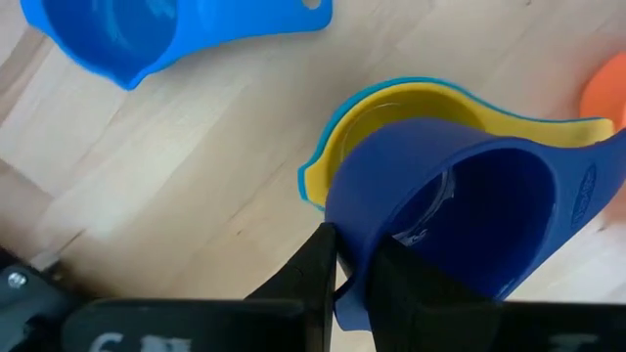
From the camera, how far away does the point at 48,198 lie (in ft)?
0.681

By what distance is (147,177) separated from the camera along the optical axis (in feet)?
0.667

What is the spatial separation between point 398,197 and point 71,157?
212mm

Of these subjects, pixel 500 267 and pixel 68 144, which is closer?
pixel 500 267

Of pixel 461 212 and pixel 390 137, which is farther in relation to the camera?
pixel 461 212

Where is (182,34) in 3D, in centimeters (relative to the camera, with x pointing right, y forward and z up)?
(-6.1, 14.4, 6.6)

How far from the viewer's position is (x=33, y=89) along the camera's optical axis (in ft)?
0.608

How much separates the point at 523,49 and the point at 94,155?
26.6 cm

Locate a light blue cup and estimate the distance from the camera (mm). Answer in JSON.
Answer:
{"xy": [128, 35], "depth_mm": 169}

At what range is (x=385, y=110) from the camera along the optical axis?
14.0 centimetres

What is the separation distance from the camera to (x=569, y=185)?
4.08 inches

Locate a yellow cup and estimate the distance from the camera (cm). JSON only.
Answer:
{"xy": [411, 103], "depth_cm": 13.5}

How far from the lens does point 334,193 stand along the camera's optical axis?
0.371 ft

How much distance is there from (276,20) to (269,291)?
129mm

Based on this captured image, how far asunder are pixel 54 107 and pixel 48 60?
2.7 cm

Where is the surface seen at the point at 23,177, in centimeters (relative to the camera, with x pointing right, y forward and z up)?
(-18.9, 20.3, 0.1)

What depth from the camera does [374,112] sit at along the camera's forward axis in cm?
14.1

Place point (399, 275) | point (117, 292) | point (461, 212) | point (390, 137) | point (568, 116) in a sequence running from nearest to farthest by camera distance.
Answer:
point (399, 275)
point (390, 137)
point (461, 212)
point (568, 116)
point (117, 292)

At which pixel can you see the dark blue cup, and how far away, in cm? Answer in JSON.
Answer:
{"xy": [460, 204], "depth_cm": 13.8}

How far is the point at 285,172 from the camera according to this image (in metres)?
0.202

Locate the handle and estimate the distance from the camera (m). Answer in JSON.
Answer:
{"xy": [587, 186], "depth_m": 0.108}
